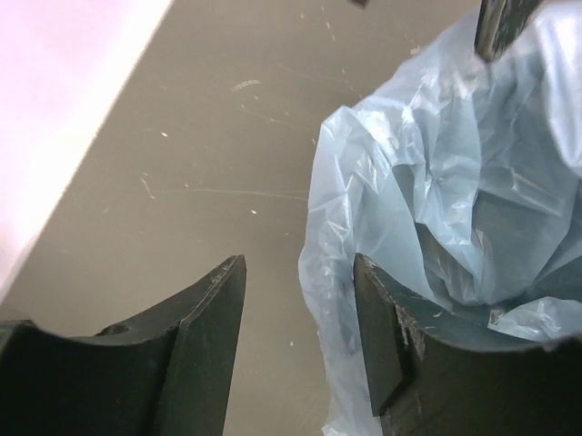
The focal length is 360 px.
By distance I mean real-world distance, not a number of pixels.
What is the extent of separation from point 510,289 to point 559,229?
55 millimetres

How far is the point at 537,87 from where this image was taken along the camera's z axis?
150mm

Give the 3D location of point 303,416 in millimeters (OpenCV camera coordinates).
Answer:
(8, 209, 372)

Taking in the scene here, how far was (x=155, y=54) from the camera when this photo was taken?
54.2 centimetres

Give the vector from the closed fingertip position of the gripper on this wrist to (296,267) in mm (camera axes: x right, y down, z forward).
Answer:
(-1, 37, 259)

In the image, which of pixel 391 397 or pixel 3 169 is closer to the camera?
pixel 391 397

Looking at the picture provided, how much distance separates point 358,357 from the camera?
15.1 cm

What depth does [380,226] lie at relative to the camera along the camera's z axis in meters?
0.162

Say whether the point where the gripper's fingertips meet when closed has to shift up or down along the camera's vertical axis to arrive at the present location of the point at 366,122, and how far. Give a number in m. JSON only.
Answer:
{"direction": "up", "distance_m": 0.060}

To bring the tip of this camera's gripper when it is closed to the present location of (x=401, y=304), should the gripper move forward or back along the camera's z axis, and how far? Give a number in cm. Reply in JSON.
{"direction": "back", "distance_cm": 5.8}

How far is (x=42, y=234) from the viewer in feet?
1.741

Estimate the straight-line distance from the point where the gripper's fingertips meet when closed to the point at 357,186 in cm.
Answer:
4.1

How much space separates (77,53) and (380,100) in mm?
523

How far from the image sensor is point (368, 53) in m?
0.440

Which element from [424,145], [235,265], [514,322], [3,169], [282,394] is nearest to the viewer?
[235,265]

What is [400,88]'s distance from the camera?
160mm

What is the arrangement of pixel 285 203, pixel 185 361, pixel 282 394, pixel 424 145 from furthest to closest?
pixel 285 203, pixel 282 394, pixel 424 145, pixel 185 361

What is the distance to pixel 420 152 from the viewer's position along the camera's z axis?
0.550ft

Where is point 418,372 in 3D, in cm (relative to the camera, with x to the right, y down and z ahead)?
(2.4, 3.0, 6.8)

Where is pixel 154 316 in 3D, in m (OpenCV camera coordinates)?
(-0.034, 0.024, 0.085)

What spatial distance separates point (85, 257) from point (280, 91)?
0.358 m

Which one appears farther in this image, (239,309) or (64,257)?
(64,257)

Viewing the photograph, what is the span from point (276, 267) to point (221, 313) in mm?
310

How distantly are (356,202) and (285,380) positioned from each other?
0.983ft

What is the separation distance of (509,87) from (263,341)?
1.119 ft

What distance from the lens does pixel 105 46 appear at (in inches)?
20.86
